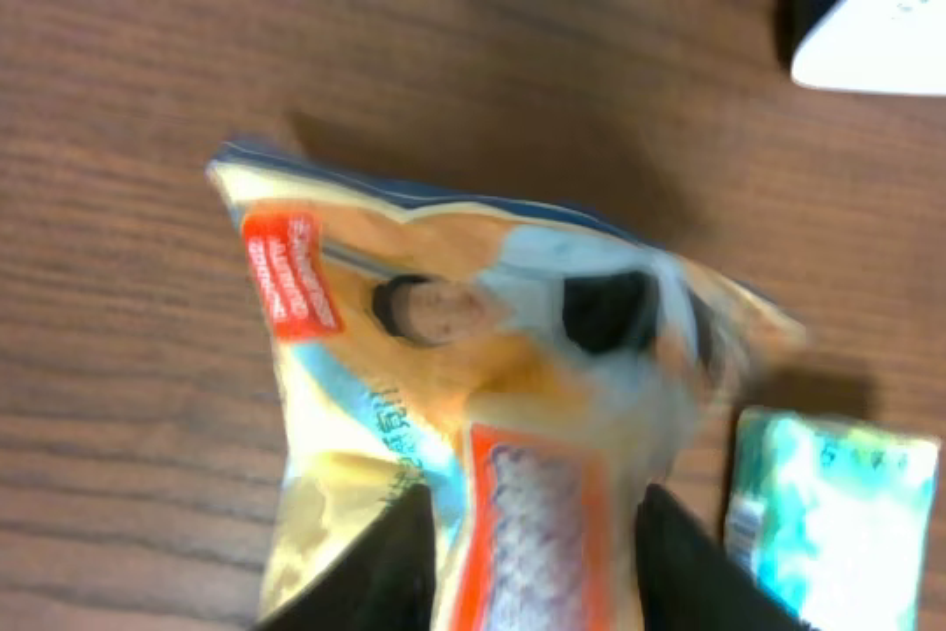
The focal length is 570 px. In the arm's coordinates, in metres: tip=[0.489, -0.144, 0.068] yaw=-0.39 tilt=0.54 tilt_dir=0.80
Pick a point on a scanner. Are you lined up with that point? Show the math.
Scanner: at (929, 42)
Spot straight below the gripper: (471, 442)
Gap right in the picture ≈ 0.119 m
Gap up in the picture ≈ 0.113 m
Picture right, in the arm's axes = (cos(yaw), sin(yaw)) = (cos(-0.39), sin(-0.39)) = (0.925, -0.380)
Picture up, in the arm's axes = (-sin(yaw), cos(yaw)) = (0.380, 0.925)
Move = gap right × picture right + gap up × picture up = 0.119 × (0.925, -0.380) + 0.113 × (0.380, 0.925) = (0.153, 0.059) m
Goal = tip + move = (0.489, -0.144) + (0.153, 0.059) = (0.642, -0.085) m
Distance to move = √(0.153² + 0.059²) = 0.164 m
Lined up (within 0.02 m)? 0.164 ≥ 0.02, so no
